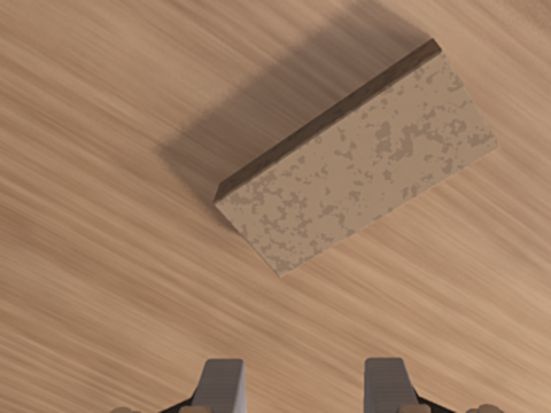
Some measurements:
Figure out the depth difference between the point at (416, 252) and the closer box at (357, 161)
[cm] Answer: 4.1cm
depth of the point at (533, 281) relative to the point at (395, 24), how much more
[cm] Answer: 5.0cm
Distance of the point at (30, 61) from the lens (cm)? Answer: 22.9cm
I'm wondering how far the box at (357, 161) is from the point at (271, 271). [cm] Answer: 7.8cm
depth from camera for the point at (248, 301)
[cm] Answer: 27.8cm
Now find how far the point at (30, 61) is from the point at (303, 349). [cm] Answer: 18.2cm
